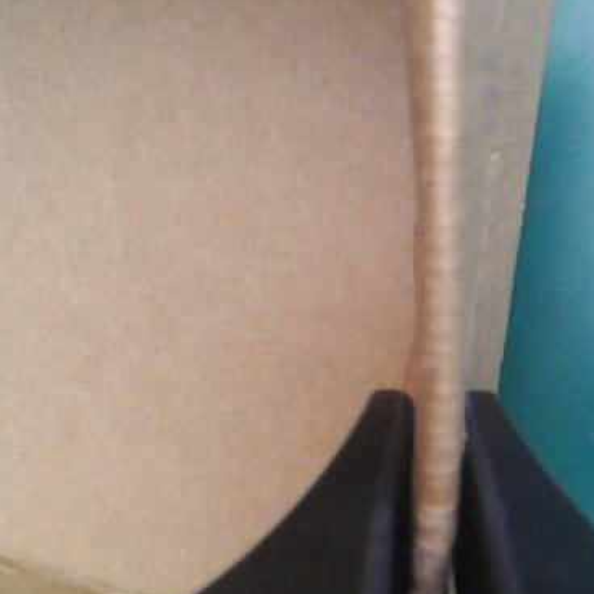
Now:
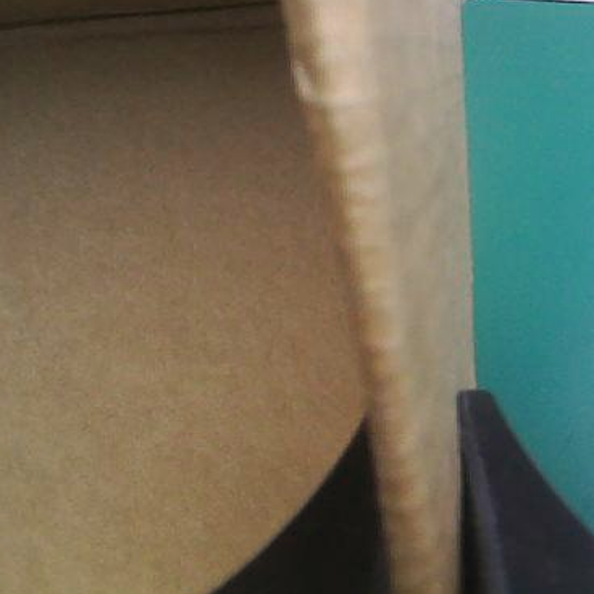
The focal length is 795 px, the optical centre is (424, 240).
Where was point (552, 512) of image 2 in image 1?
on the gripper
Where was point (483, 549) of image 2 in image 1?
on the gripper
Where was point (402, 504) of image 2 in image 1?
moved
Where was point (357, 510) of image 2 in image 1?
on the gripper
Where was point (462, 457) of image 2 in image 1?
on the gripper
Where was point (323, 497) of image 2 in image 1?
on the gripper
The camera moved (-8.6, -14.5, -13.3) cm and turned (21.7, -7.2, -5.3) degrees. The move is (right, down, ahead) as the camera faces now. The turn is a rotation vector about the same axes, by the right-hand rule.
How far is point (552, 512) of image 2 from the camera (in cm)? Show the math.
In image 1: it moves with the camera, so can't triangulate
Estimated depth ≈ 8.6 cm
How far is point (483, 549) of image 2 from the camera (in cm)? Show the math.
In image 1: it moves with the camera, so can't triangulate
Estimated depth ≈ 7.9 cm
